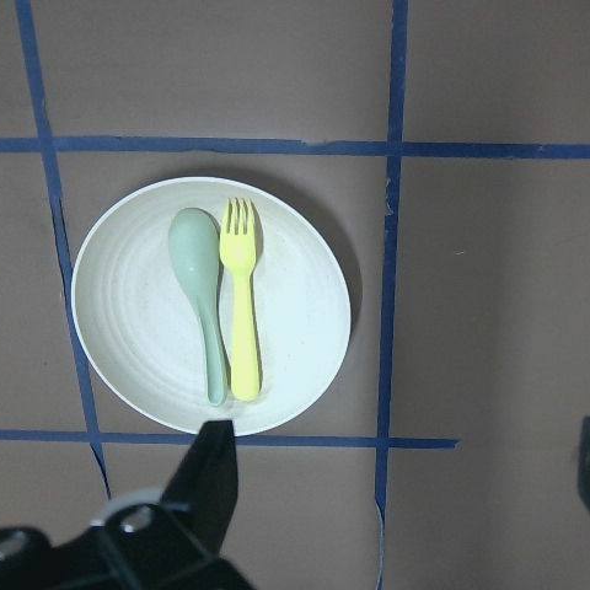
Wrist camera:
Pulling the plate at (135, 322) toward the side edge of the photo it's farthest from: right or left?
right
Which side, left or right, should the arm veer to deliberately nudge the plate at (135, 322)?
left
